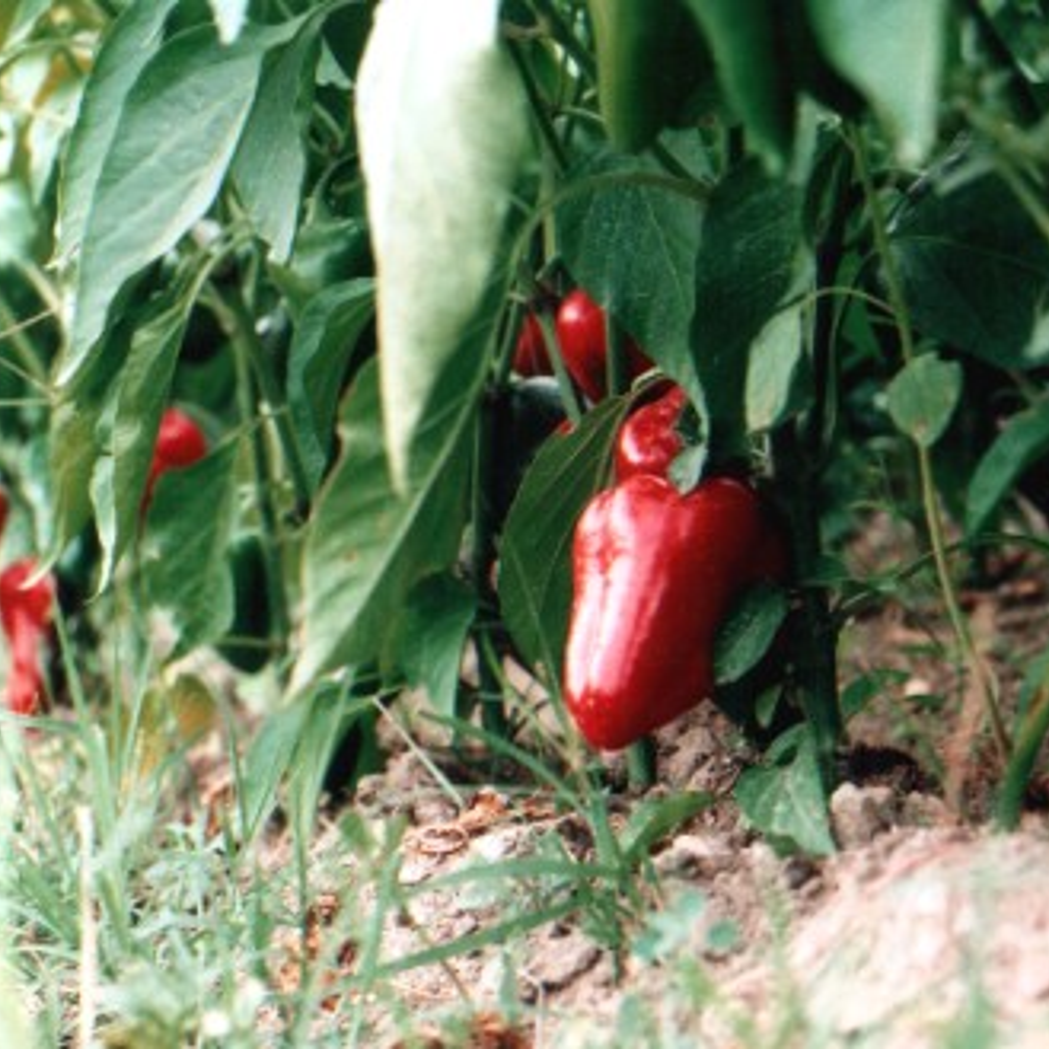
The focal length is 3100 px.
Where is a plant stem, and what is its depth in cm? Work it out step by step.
Position in the image: (929, 470)
Edge pixels: (859, 132), (999, 757)
Size in the image = √((999 − 859)² + (757 − 132)²) = 640 px
Real size ≈ 22.5 cm
Depth = focal length × real size / size in the image = 3100 × 22.5 / 640 = 109.0 cm
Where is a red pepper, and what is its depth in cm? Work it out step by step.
Position in the image: (655, 601)
Edge pixels: (591, 744), (712, 479)
Size in the image = √((712 − 591)² + (744 − 479)²) = 291 px
Real size ≈ 10.6 cm
Depth = focal length × real size / size in the image = 3100 × 10.6 / 291 = 112.9 cm
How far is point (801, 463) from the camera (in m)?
1.16
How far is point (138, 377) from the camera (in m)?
1.22
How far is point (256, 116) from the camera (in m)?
1.16
